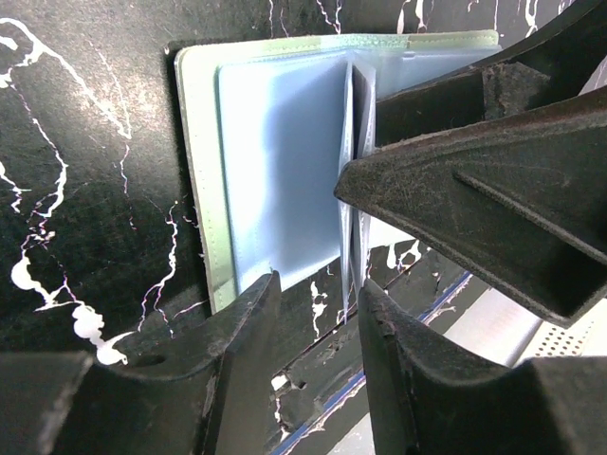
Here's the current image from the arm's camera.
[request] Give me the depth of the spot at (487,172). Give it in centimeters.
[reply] 11.3 cm
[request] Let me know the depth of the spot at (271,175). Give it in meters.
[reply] 0.156 m
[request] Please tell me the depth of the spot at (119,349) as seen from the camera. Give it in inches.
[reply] 5.7 in
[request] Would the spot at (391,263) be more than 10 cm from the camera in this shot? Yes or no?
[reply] Yes
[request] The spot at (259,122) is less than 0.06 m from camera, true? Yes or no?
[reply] No
